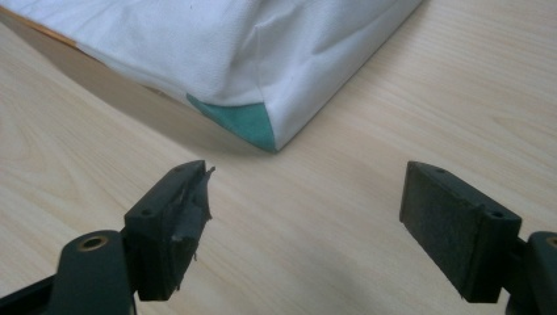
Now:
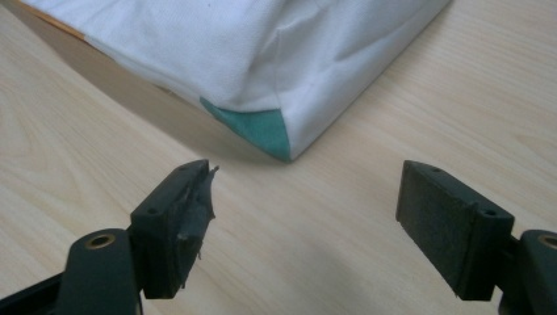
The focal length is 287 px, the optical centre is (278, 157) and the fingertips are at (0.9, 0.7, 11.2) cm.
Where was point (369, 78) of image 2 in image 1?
[350, 70]
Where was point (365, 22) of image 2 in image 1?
[340, 16]
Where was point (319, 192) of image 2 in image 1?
[306, 179]
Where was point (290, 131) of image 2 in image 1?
[275, 123]
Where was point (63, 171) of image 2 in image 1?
[61, 171]
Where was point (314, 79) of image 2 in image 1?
[294, 72]
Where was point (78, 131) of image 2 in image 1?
[74, 134]
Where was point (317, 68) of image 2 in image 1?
[297, 61]
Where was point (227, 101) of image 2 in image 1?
[212, 96]
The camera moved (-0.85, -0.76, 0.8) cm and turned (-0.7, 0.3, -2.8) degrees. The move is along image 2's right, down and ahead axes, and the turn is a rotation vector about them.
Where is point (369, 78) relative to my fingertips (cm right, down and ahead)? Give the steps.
In image 1: (350, 70)
Lens distortion: small
Corrected for the turn = (350, 70) rotated by (0.7, -0.3, 2.8) degrees = (353, 70)
Shift in x = 353 − 369 = -16 px
Pixels from centre = 353 − 278 = 75 px
Depth = (focal length × move right − pixels from centre × move ahead) ÷ shift = (287 × (-0.85) − 75 × 0.8) ÷ (-16) = (-243.95 − 60) ÷ (-16) = -303.95 ÷ (-16) = 19.0 cm
Right of the camera = (x − centre x) × depth ÷ focal length = (369 − 278) × 19.0 ÷ 287 = 6.0 cm
Down from the camera = (y − centre y) × depth ÷ focal length = (78 − 157) × 19.0 ÷ 287 = -5.2 cm
From the fingertips = (right, down, depth) − fingertips = (6.0, -5.2, 19.0) − (0.9, 0.7, 11.2) = (5.1, -5.9, 7.8) cm
Would the fingertips close on that exact spot? no
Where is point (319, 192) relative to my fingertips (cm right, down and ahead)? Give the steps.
In image 1: (306, 179)
Lens distortion: small
Corrected for the turn = (306, 179) rotated by (0.7, -0.3, 2.8) degrees = (303, 177)
Shift in x = 303 − 319 = -16 px
Pixels from centre = 303 − 278 = 25 px
Depth = (focal length × move right − pixels from centre × move ahead) ÷ shift = (287 × (-0.85) − 25 × 0.8) ÷ (-16) = (-243.95 − 20) ÷ (-16) = -263.95 ÷ (-16) = 16.5 cm
Right of the camera = (x − centre x) × depth ÷ focal length = (319 − 278) × 16.5 ÷ 287 = 2.4 cm
Down from the camera = (y − centre y) × depth ÷ focal length = (192 − 157) × 16.5 ÷ 287 = 2.0 cm
From the fingertips = (right, down, depth) − fingertips = (2.4, 2.0, 16.5) − (0.9, 0.7, 11.2) = (1.5, 1.3, 5.3) cm
Would the fingertips close on that exact spot? no
